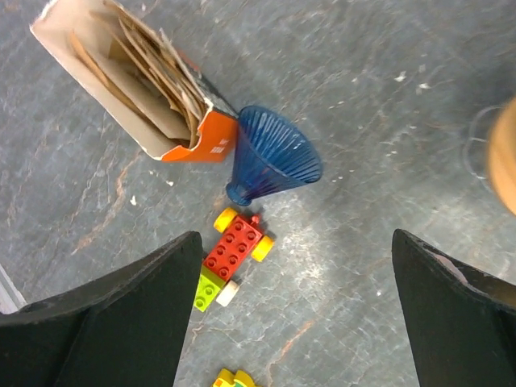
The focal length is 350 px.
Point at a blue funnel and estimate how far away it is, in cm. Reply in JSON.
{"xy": [267, 177], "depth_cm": 30.2}
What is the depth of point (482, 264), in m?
0.37
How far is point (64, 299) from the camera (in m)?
0.08
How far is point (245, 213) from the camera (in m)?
0.38
